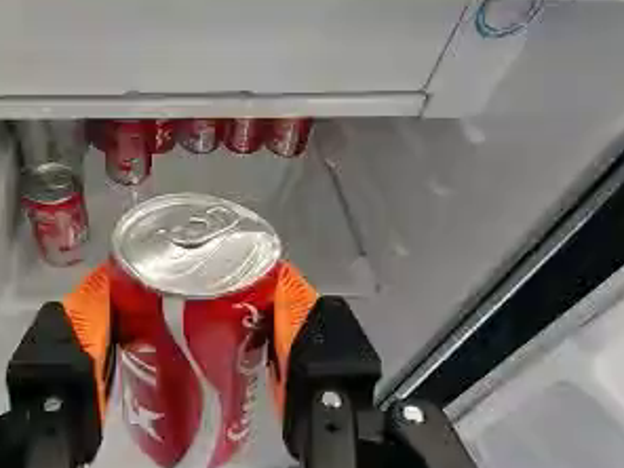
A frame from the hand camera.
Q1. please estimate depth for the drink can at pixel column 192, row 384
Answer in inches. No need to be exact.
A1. approx. 7in

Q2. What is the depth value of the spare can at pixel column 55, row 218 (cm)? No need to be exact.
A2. approx. 43cm

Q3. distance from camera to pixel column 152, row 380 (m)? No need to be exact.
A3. approx. 0.17m

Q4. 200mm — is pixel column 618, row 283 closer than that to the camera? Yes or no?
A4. no

